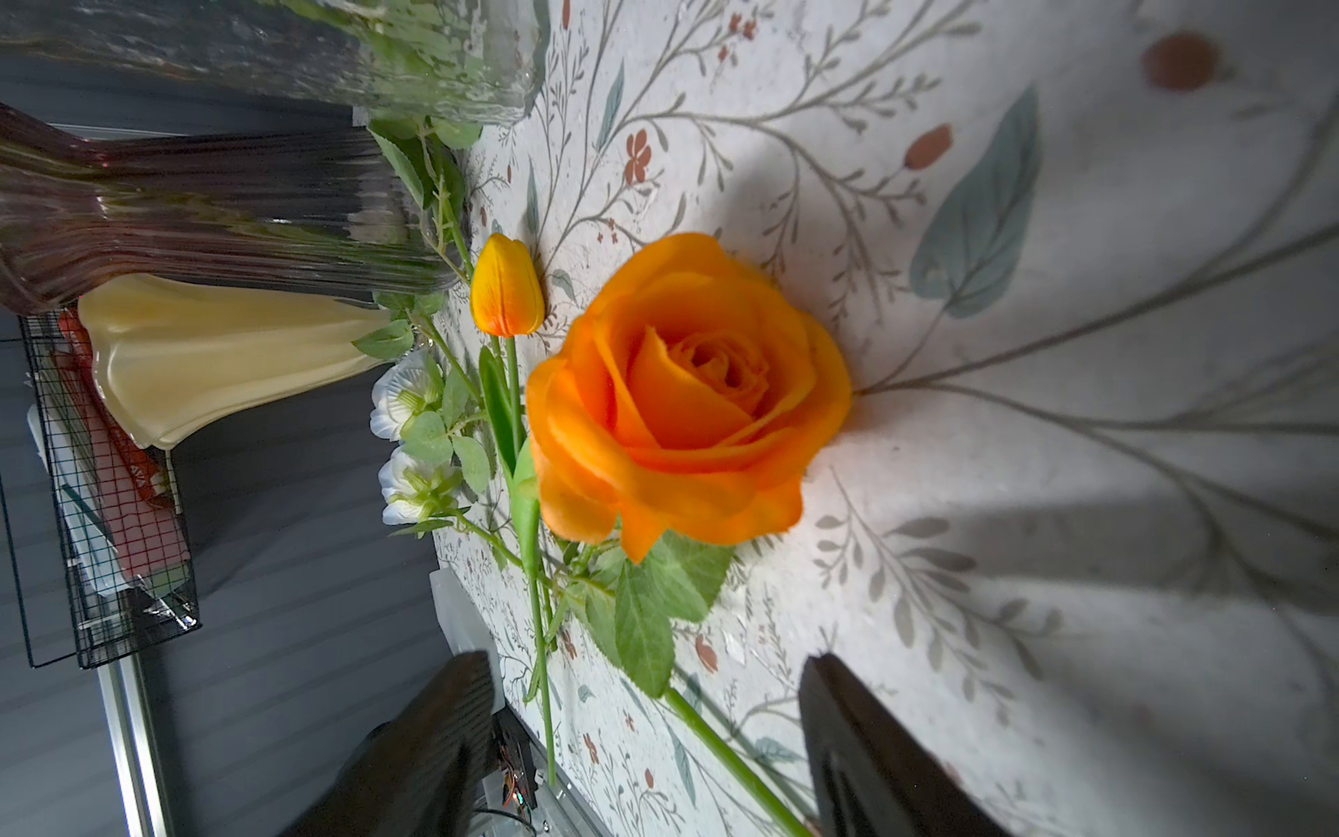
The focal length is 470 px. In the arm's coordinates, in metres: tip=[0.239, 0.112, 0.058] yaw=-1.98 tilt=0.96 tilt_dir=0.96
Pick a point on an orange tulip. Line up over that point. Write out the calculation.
Orange tulip: pixel (504, 291)
Going straight down, the gripper lands at: (819, 577)
Offset right in the picture ≈ -0.160 m
Offset up in the picture ≈ 0.059 m
Picture right, in the arm's axes = (cos(yaw), sin(yaw)) = (cos(-1.98), sin(-1.98)) = (-0.398, -0.917)
Picture up, in the arm's axes = (-sin(yaw), cos(yaw)) = (0.917, -0.398)
Move = offset right × picture right + offset up × picture up = -0.160 × (-0.398, -0.917) + 0.059 × (0.917, -0.398) = (0.118, 0.123) m
New position = tip + move = (0.239, 0.112) + (0.118, 0.123) = (0.357, 0.235) m
Length of the move = √(0.118² + 0.123²) = 0.170 m
Lined up already (within 0.02 m)? 0.170 ≥ 0.02, so no
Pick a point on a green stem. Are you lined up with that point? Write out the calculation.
Green stem: pixel (746, 777)
Going straight down, the gripper lands at: (819, 577)
Offset right in the picture ≈ -0.016 m
Offset up in the picture ≈ -0.082 m
Picture right, in the arm's axes = (cos(yaw), sin(yaw)) = (cos(-1.98), sin(-1.98)) = (-0.398, -0.917)
Picture up, in the arm's axes = (-sin(yaw), cos(yaw)) = (0.917, -0.398)
Move = offset right × picture right + offset up × picture up = -0.016 × (-0.398, -0.917) + (-0.082) × (0.917, -0.398) = (-0.069, 0.047) m
New position = tip + move = (0.239, 0.112) + (-0.069, 0.047) = (0.170, 0.159) m
Length of the move = √((-0.069)² + 0.047²) = 0.083 m
Lined up (within 0.02 m)? 0.083 ≥ 0.02, so no
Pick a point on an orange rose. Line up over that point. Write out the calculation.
Orange rose: pixel (690, 399)
Going straight down, the gripper lands at: (819, 577)
Offset right in the picture ≈ -0.006 m
Offset up in the picture ≈ 0.051 m
Picture right, in the arm's axes = (cos(yaw), sin(yaw)) = (cos(-1.98), sin(-1.98)) = (-0.398, -0.917)
Picture up, in the arm's axes = (-sin(yaw), cos(yaw)) = (0.917, -0.398)
Move = offset right × picture right + offset up × picture up = -0.006 × (-0.398, -0.917) + 0.051 × (0.917, -0.398) = (0.049, -0.015) m
New position = tip + move = (0.239, 0.112) + (0.049, -0.015) = (0.288, 0.097) m
Length of the move = √(0.049² + (-0.015)²) = 0.051 m
Lined up already (within 0.02 m)? 0.051 ≥ 0.02, so no
